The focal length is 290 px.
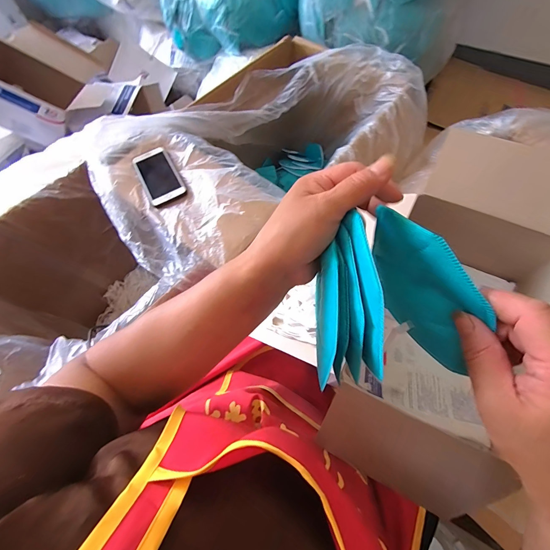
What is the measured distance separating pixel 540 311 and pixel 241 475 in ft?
0.707

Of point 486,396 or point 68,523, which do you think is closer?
point 68,523

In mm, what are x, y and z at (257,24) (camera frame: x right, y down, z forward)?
(-67, -977, 1105)

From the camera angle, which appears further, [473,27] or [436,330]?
[473,27]

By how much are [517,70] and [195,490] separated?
2.039 meters

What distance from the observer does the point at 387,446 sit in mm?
325

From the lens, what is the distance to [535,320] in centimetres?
16.7

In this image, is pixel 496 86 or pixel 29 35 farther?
pixel 496 86

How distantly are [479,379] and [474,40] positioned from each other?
1.789 m

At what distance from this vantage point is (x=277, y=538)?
19.3 cm

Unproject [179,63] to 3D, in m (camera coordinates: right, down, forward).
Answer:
(-0.455, -1.010, 1.361)

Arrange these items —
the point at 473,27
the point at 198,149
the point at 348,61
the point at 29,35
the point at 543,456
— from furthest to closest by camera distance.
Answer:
the point at 473,27, the point at 29,35, the point at 348,61, the point at 198,149, the point at 543,456

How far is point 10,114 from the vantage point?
3.158ft

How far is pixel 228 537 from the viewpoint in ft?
0.587

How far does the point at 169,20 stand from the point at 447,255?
1562mm

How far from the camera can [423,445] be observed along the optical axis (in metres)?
0.304

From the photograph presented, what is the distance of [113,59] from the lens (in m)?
1.335

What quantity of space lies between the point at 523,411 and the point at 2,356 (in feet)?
2.301

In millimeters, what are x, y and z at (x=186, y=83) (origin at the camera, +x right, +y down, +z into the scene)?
(-441, -959, 1430)

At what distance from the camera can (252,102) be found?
2.845ft

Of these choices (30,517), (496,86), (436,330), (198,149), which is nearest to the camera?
(30,517)

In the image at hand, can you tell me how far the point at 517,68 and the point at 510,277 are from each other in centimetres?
158.3

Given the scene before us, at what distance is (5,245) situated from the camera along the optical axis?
0.658m
